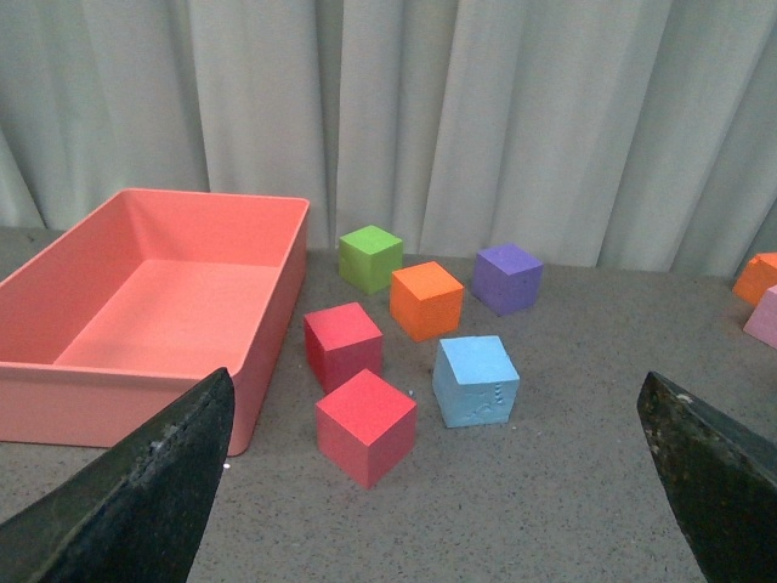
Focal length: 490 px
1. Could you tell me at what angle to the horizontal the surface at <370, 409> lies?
~1°
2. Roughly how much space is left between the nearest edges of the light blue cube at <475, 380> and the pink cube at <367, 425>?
~0.043 m
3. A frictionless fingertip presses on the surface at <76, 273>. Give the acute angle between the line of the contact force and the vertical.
~88°
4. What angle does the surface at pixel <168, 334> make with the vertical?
~89°
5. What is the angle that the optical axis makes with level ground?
~32°
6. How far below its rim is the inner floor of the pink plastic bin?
~0.098 m
